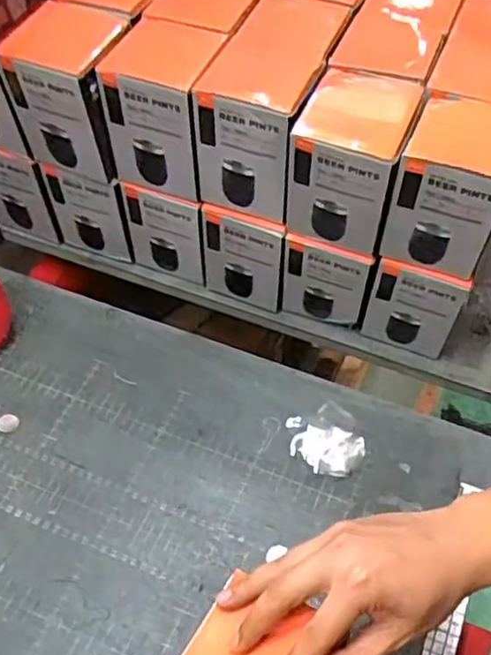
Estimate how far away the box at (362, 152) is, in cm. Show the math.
Endpoints: (372, 74), (319, 241)
Physical size ≈ 15.8 cm
Size in pixels = √((372 − 319)² + (241 − 74)²) = 175 px
Focal length ≈ 650 px
Depth = focal length × physical size / size in pixels = 650 × 15.8 / 175 = 58.7 cm
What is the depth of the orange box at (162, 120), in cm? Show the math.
Endpoints: (167, 21), (139, 186)
Physical size ≈ 15.9 cm
Size in pixels = √((167 − 139)² + (186 − 21)²) = 167 px
Depth = focal length × physical size / size in pixels = 650 × 15.9 / 167 = 61.9 cm
